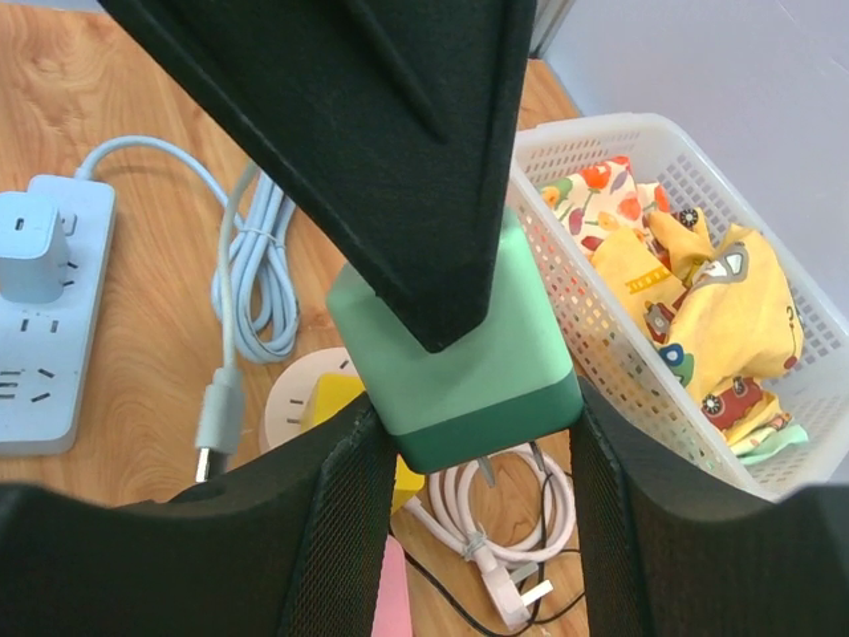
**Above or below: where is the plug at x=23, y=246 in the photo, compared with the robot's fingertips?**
above

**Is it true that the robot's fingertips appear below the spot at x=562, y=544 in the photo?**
no

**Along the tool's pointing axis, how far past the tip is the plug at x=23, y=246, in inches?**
5.0 in

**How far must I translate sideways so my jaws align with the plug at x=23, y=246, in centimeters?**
23.8 cm to the left

